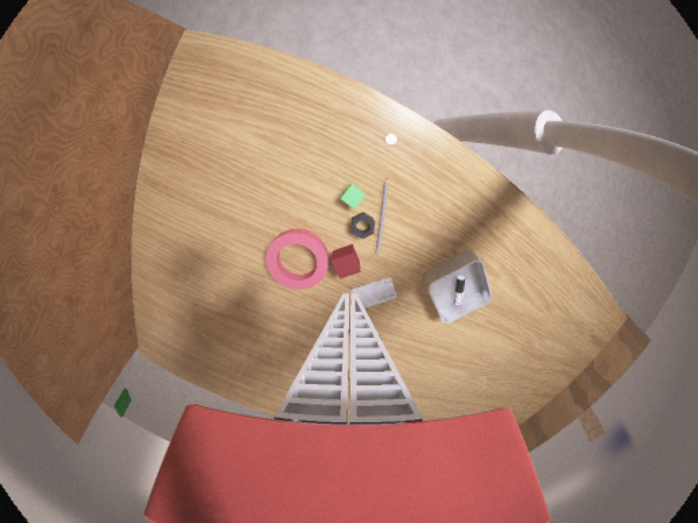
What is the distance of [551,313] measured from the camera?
572mm

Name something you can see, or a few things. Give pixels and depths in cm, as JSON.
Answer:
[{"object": "cube", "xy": [352, 195], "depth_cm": 40.1}, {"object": "block", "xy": [345, 262], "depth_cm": 44.4}, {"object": "nut", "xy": [363, 232], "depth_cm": 44.9}, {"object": "battery", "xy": [460, 290], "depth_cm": 49.8}, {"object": "card", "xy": [375, 292], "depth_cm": 52.0}, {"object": "pen", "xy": [382, 215], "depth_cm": 43.9}]

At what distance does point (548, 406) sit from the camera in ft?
2.752

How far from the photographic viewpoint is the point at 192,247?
47.0 cm

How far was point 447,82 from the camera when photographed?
833 millimetres

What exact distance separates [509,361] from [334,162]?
2.467 ft

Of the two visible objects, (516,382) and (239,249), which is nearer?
(239,249)

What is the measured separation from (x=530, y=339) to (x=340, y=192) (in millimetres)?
691

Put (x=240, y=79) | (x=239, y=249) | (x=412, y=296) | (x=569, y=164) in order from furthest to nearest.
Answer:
(x=569, y=164) > (x=412, y=296) > (x=239, y=249) > (x=240, y=79)

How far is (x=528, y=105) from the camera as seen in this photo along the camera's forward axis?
0.843 m

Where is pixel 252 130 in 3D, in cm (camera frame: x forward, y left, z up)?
(37.3, 16.1, 22.1)

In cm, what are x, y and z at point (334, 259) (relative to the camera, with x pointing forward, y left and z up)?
(44.1, 2.5, 0.4)

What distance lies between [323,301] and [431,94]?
3.030 ft

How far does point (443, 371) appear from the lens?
2.137ft

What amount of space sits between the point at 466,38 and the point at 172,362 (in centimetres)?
168.0

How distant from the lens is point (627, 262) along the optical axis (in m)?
1.237

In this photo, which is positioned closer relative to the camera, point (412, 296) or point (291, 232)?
point (291, 232)

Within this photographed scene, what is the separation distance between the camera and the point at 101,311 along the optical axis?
16.73 inches
